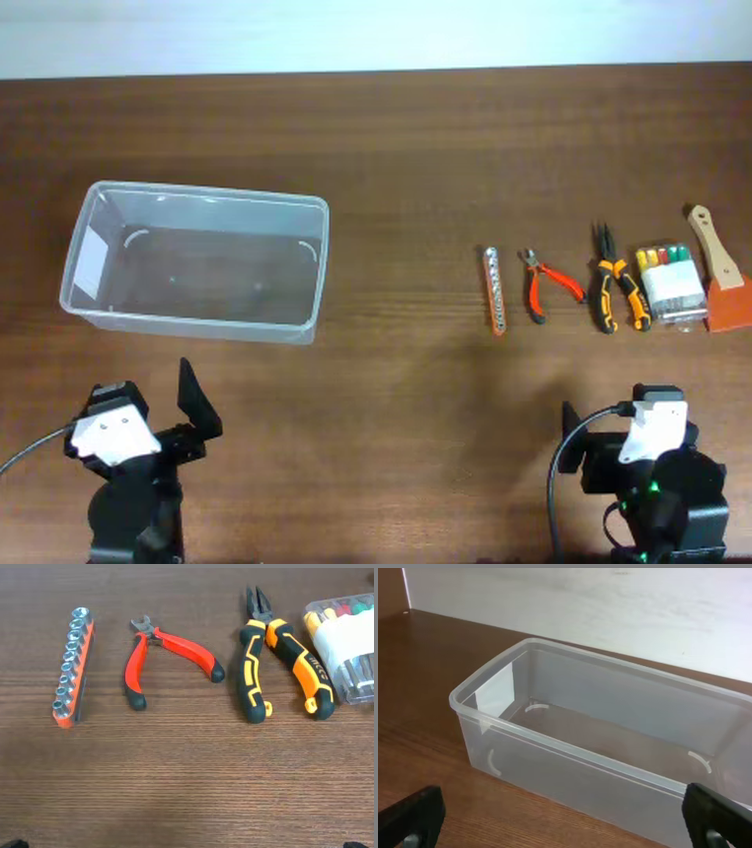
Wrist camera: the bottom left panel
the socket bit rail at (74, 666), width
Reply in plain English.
In reality, the socket bit rail at (74, 666) is 0.7 inches wide.

